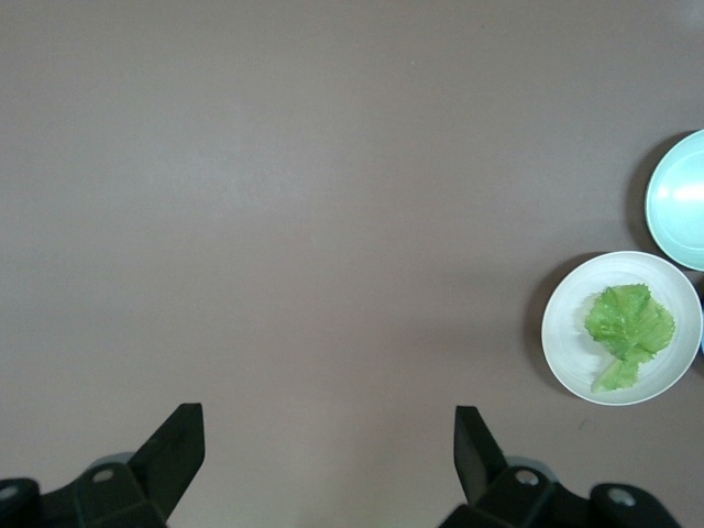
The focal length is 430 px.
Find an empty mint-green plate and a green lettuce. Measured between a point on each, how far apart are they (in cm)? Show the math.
Empty mint-green plate: at (682, 197), depth ≈ 59.2 cm
Green lettuce: at (629, 326), depth ≈ 60.6 cm
Difference in the image plane ≈ 19.4 cm
Depth difference = 60.6 - 59.2 = 1.4 cm
Straight-line distance = sqrt(difference in the image plane^2 + depth difference^2) = sqrt(19.4^2 + 1.4^2) = 19.5 cm
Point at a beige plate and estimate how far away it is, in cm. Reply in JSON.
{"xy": [570, 330], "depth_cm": 62.4}
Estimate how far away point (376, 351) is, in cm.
64.4
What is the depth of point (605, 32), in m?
0.581
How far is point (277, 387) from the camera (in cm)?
65.6
